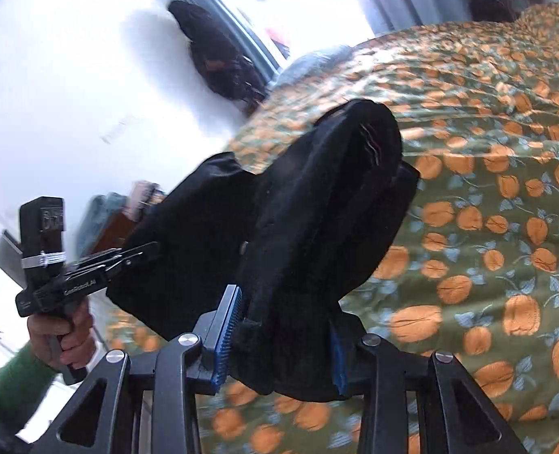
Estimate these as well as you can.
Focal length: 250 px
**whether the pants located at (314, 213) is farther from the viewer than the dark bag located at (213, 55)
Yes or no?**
No.

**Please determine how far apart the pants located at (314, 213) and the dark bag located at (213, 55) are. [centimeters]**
261 centimeters.

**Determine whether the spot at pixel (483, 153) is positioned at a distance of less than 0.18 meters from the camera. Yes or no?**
No.

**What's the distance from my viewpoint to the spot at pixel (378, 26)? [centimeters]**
150 centimeters.

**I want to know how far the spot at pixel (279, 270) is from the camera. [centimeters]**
9 centimeters.

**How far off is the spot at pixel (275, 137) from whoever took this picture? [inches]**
28 inches.

